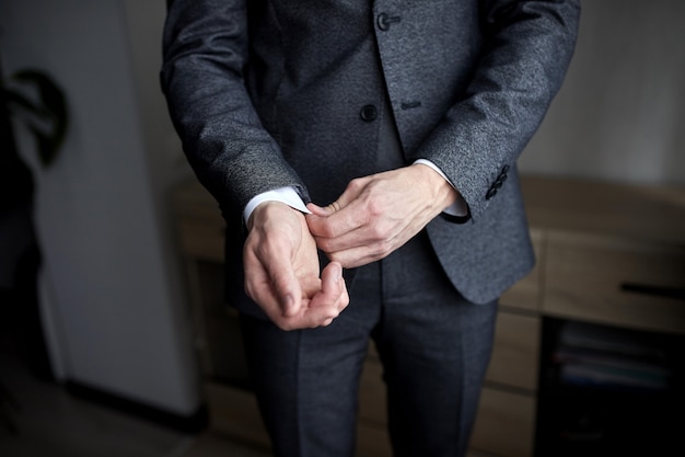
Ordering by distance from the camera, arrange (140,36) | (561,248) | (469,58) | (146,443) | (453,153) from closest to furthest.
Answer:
(453,153) < (469,58) < (561,248) < (140,36) < (146,443)

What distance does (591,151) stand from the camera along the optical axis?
65.8 inches

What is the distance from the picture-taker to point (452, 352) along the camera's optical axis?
94 centimetres

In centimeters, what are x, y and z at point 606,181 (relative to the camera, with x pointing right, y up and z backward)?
(68, 12, -166)

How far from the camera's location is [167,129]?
5.86 ft

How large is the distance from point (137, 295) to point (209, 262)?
0.87 ft

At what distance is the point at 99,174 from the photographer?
1.84 meters

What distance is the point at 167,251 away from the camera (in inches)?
72.9

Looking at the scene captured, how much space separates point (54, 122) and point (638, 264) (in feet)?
5.14

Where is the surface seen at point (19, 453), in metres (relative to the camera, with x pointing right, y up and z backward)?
(-0.98, -0.68, -1.96)

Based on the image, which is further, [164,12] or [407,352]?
[164,12]

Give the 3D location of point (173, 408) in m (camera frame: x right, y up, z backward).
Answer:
(-0.53, -0.56, -2.03)

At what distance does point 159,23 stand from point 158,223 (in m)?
0.54

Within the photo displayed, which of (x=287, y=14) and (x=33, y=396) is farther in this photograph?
(x=33, y=396)

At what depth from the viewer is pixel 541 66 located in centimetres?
81

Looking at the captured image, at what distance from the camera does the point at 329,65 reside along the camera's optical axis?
86 cm

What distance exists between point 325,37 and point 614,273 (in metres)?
0.83

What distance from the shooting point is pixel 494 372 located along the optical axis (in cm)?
153

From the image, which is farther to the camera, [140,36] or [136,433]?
[136,433]

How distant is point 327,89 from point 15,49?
4.53 ft

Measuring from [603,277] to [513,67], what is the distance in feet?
2.33

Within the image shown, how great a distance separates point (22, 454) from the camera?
6.42 ft

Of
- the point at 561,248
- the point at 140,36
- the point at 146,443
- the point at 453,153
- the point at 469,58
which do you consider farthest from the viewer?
the point at 146,443
